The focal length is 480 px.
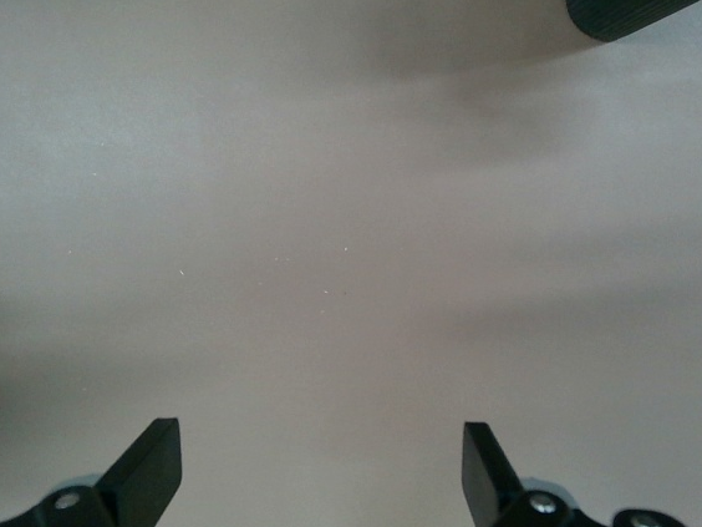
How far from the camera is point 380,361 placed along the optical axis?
57.9 cm

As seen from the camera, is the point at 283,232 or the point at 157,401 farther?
the point at 157,401

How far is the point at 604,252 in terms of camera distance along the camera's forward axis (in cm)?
54.8

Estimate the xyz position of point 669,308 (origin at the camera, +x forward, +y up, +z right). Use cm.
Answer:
(56.1, -5.3, 37.7)

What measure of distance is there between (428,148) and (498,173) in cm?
8.3

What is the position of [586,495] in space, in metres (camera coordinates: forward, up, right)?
(0.614, -0.298, 0.304)

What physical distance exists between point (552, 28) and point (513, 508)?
1.731 feet

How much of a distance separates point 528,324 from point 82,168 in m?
0.539

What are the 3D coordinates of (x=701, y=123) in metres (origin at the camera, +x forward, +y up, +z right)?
(0.518, 0.154, 0.385)

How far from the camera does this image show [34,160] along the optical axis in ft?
1.750

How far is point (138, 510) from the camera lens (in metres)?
0.124

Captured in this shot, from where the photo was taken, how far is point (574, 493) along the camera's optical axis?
24.16 inches

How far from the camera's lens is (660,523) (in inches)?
3.71

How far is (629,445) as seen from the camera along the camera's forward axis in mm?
599

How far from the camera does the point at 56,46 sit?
50.9cm

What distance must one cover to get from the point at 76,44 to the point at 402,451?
596mm

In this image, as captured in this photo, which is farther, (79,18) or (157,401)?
(157,401)

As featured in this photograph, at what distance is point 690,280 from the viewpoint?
554mm

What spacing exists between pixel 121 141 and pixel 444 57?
1.190 feet

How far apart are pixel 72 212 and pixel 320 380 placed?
34.4 cm

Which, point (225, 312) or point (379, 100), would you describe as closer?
point (379, 100)
